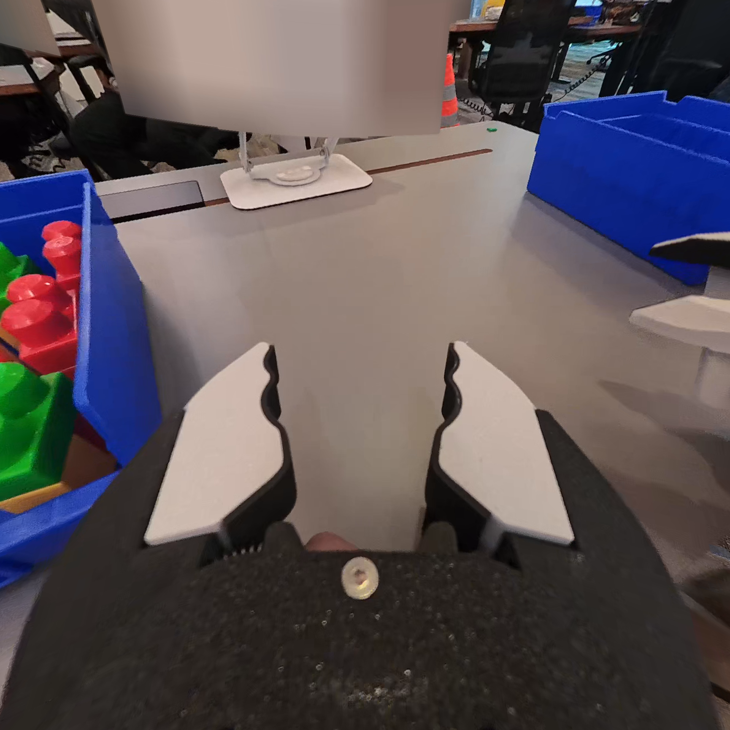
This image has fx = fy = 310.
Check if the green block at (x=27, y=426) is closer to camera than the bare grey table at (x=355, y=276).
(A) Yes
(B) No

(A) Yes

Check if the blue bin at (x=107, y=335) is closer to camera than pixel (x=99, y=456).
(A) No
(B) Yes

(B) Yes

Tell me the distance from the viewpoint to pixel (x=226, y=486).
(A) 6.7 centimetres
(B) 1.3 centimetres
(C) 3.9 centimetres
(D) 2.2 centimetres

(A) 6.7 centimetres

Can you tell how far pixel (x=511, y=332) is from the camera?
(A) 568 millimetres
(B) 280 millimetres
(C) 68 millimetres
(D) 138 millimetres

(B) 280 millimetres

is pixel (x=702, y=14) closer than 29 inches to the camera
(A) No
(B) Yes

(A) No

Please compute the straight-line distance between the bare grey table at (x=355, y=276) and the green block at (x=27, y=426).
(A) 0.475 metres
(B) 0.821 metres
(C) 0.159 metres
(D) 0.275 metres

(D) 0.275 metres

